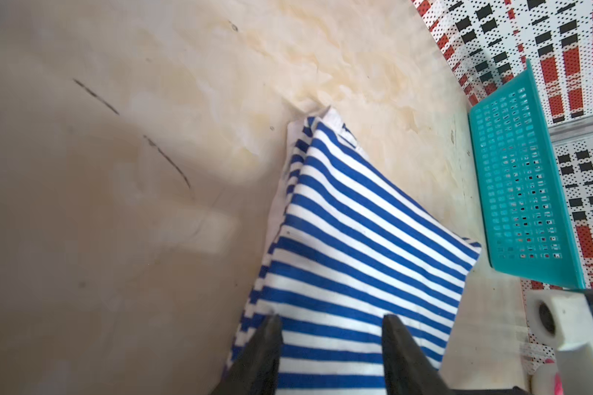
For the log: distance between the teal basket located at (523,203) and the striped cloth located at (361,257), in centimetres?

Around 35.6 cm, point to point.

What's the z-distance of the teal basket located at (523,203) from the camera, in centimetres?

37.3 cm, roughly.

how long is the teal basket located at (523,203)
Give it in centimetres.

Estimated 29.4 cm.

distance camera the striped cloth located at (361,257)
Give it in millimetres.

Around 147 mm.

